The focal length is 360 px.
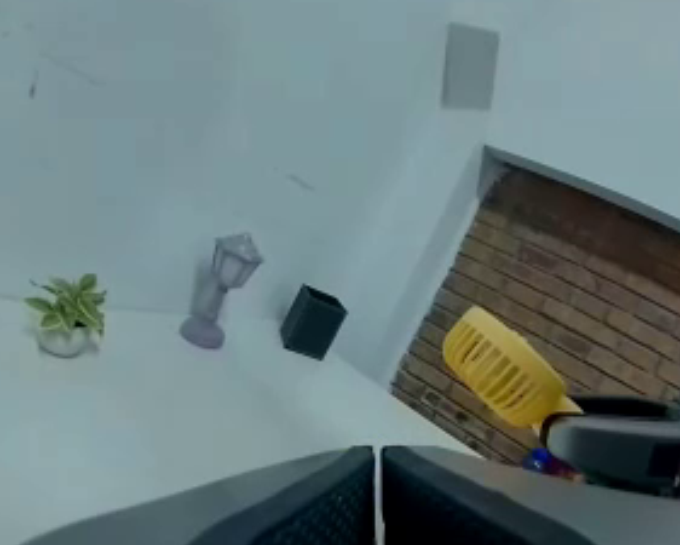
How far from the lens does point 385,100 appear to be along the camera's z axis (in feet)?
2.554

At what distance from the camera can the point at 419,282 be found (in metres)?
0.996

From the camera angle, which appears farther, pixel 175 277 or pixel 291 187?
pixel 291 187

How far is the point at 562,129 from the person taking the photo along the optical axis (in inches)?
32.46

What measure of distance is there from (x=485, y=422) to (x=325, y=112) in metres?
0.916

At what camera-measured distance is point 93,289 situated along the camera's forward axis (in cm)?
38.7

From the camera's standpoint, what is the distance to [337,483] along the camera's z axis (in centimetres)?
8.5

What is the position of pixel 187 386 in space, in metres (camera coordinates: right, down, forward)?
(-0.199, 0.148, 0.451)

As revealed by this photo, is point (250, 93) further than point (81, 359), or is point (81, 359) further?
point (250, 93)

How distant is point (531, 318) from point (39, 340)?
106.0cm

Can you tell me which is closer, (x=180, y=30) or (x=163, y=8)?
(x=163, y=8)

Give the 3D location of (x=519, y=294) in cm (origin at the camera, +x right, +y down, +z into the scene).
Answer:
(51.1, 6.4, 97.2)

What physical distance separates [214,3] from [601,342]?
111.9 cm

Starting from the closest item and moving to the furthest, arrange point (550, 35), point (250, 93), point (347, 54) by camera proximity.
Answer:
1. point (250, 93)
2. point (347, 54)
3. point (550, 35)

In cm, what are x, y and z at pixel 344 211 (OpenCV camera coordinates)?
(1.1, -14.3, 85.0)

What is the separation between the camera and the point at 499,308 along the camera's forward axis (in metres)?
0.995

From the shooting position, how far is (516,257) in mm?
989

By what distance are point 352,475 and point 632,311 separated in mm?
1058

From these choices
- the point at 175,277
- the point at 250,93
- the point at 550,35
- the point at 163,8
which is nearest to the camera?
the point at 163,8

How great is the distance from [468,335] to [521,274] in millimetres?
878

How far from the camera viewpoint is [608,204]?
34.15 inches

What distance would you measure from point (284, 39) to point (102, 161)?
33.1 centimetres

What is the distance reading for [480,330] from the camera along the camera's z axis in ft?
0.701
